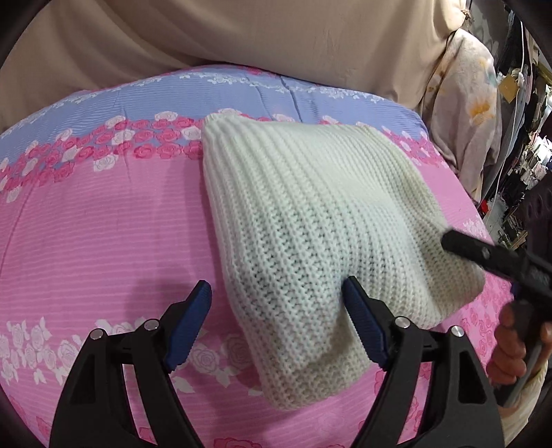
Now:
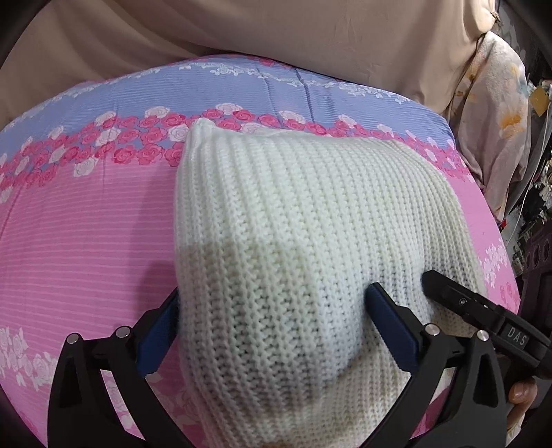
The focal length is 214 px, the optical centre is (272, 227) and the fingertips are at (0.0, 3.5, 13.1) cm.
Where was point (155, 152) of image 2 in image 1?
[173, 148]
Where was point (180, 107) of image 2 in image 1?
[186, 111]
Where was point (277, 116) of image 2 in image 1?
[272, 119]
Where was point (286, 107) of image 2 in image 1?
[278, 111]
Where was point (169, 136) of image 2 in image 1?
[183, 136]
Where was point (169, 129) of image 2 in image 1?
[181, 130]
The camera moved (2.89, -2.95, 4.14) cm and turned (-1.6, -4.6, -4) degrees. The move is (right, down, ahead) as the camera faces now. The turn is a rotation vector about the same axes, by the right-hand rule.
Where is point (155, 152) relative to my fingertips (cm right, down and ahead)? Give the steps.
Match in image 1: (173, 148)
Lens distortion: too large to triangulate
Depth by eye: about 18.9 cm
Right of the camera: about -12.3 cm
Down from the camera: about -7.8 cm
Offset = (right, down, depth) - fingertips = (-12.3, -7.8, 18.9) - (0.0, 3.5, 13.1) = (-12.3, -11.3, 5.8) cm
Between the fingers? no
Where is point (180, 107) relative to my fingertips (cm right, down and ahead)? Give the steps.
Match in image 1: (186, 111)
Lens distortion: too large to triangulate
Depth by eye: about 23.6 cm
Right of the camera: about -12.4 cm
Down from the camera: about -16.2 cm
Offset = (right, down, depth) - fingertips = (-12.4, -16.2, 23.6) - (0.0, 3.5, 13.1) = (-12.4, -19.7, 10.5) cm
Between the fingers? no
